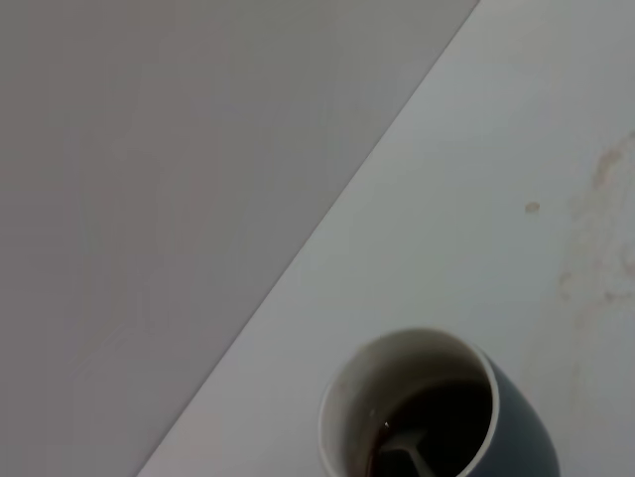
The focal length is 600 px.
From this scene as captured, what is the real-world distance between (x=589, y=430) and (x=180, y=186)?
276 mm

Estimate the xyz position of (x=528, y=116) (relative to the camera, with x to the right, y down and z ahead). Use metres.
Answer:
(0.165, -0.095, 0.463)

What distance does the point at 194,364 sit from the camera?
439 millimetres

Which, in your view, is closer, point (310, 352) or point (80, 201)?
point (80, 201)

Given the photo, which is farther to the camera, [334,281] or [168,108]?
[334,281]

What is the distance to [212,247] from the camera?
0.430m

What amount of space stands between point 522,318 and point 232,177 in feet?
0.704

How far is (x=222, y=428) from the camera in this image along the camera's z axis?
0.414 m

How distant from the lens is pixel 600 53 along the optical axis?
47.0cm

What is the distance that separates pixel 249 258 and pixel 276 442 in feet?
0.451

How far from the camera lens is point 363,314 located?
0.416 meters

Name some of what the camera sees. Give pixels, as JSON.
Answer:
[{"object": "blue spoon", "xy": [405, 440]}, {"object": "cup", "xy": [417, 418]}]

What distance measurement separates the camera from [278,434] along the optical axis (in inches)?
15.33

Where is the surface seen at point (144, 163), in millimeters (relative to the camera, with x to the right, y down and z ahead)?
(-104, -48, 379)

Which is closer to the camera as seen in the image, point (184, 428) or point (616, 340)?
point (616, 340)

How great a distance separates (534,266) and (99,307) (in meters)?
0.268

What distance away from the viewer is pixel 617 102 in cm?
42.7

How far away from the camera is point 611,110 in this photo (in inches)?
16.71
